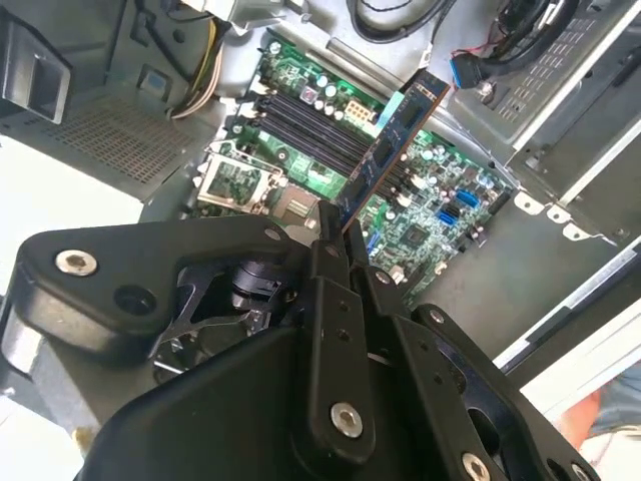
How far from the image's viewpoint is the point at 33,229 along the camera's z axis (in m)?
0.231

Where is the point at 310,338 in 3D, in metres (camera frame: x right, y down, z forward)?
(-0.002, 0.020, 0.079)

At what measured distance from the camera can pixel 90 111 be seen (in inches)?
10.39

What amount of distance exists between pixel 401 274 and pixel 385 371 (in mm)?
309

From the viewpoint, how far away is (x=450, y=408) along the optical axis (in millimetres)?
74

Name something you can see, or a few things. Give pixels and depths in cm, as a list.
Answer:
- motherboard (421, 220): 37.2 cm
- ram (393, 136): 14.0 cm

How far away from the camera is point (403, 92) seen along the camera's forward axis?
30.5 cm

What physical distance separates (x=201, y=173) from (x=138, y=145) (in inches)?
2.94

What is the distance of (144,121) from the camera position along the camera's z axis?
0.293 meters

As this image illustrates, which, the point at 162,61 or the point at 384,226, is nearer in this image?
the point at 162,61

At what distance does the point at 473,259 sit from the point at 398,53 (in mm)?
192

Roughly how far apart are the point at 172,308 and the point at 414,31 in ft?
0.971

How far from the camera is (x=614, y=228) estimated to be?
222mm

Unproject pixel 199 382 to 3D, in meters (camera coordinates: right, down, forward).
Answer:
(-0.020, 0.023, 0.065)

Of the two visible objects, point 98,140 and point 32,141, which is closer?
point 32,141

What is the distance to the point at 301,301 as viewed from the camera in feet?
0.326

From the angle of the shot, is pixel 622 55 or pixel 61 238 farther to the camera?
pixel 622 55

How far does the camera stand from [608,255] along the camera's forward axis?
239 mm
